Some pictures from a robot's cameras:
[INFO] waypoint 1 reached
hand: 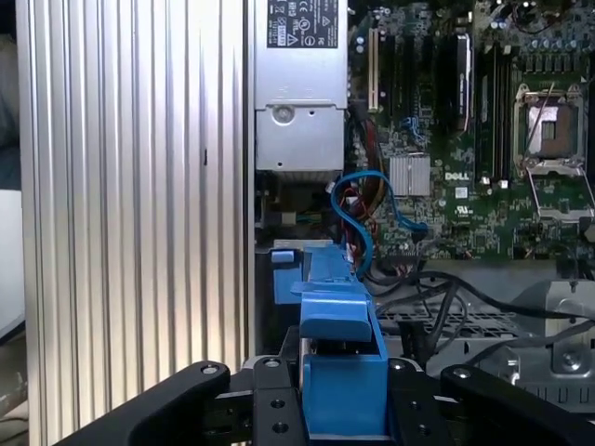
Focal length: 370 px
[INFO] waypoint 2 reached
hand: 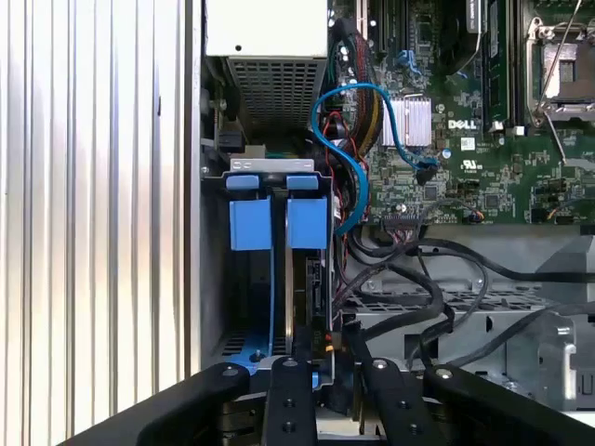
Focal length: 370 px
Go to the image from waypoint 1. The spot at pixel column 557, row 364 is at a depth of 33.3 cm.
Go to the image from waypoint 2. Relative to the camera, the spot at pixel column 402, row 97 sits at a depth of 33.1 cm.
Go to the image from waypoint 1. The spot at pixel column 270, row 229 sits 29.6 cm from the camera.
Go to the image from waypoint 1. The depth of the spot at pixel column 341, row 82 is 25.8 cm.
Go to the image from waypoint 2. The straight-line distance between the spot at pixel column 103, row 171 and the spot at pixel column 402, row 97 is 28.4 cm.
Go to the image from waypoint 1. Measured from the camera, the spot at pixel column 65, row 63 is 42.4 cm away.
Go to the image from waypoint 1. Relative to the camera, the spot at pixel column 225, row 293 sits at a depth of 43.1 cm.
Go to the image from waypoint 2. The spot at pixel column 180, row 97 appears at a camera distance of 34.9 cm.
